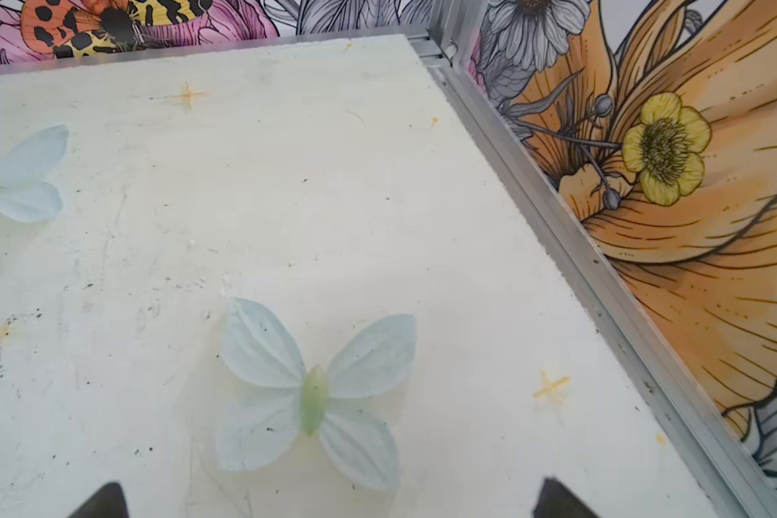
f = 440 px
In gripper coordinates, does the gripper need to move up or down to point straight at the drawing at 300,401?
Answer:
Move the gripper down.
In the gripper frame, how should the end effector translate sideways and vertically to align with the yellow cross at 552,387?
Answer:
Shift 11.8 centimeters right and 7.5 centimeters down.
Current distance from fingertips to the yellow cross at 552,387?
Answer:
Something like 18.0 centimeters.
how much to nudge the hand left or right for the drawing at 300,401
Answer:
1.2 centimeters left, roughly.
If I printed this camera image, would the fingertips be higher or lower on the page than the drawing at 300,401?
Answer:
In the camera image, the fingertips appear lower than the drawing at 300,401.
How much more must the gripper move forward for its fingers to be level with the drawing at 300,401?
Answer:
Approx. 10.3 centimeters.
